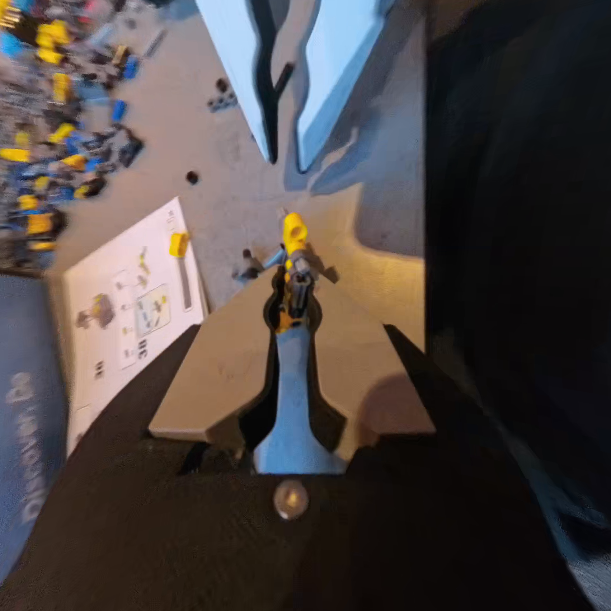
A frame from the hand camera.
<question>What is the depth value of pixel (238, 316), in cm? Round it. Digits only.</question>
<answer>10</answer>
<question>What depth does the camera see pixel (76, 306) at, in cm? Round it. Digits only.</question>
<answer>22</answer>
<question>Along the viewing direction, how far away is pixel (487, 338), in cm? Round it. Digits only.</question>
<answer>14</answer>
<question>Can you estimate how far pixel (214, 429) is from pixel (487, 338), in cm? Round it. Digits only.</question>
<answer>13</answer>
<question>Guess how far pixel (214, 429) is from the lens. (in cm) Round it. Digits only.</question>
<answer>6</answer>
<question>What's the distance from my viewpoint to pixel (578, 363), in cm? Round it. Digits only.</question>
<answer>10</answer>
<question>depth of pixel (45, 246)
(in cm) Round it. Digits only.</question>
<answer>24</answer>
<question>Compute the norm of the vector from pixel (76, 306) to pixel (238, 316). (in cm) Round it. Digits only.</question>
<answer>20</answer>
